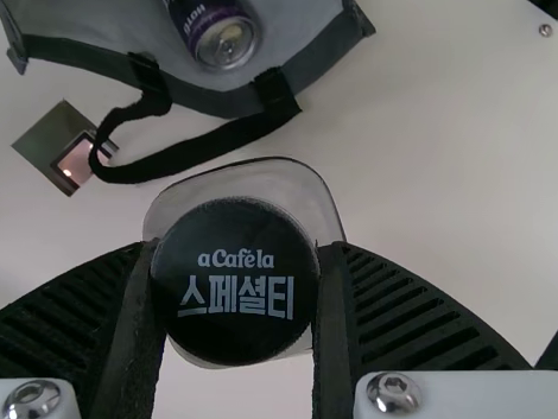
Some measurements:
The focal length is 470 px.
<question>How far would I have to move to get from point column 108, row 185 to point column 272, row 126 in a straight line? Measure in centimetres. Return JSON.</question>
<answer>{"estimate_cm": 14.8}</answer>
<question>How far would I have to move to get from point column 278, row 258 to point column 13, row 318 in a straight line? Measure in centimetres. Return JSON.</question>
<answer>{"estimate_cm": 5.3}</answer>
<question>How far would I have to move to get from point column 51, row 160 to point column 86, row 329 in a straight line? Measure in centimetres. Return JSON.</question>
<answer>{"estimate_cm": 35.2}</answer>
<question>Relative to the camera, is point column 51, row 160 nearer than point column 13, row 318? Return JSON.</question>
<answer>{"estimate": false}</answer>
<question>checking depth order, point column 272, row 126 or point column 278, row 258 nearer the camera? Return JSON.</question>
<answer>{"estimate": "point column 278, row 258"}</answer>
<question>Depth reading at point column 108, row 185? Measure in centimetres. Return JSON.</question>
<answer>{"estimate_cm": 39.0}</answer>
